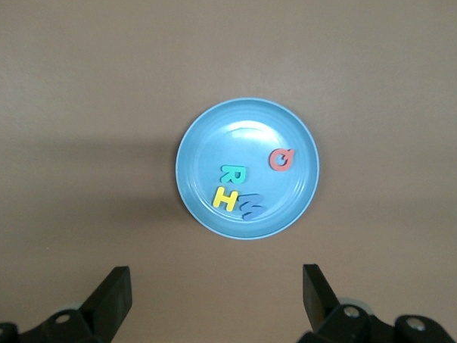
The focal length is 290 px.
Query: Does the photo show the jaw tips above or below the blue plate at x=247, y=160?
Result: below
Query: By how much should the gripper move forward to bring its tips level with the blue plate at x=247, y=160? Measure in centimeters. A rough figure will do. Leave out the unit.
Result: 26
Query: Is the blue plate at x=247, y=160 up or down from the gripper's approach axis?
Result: up
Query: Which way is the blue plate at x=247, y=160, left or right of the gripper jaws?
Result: right
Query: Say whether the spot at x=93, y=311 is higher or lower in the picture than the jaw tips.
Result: lower
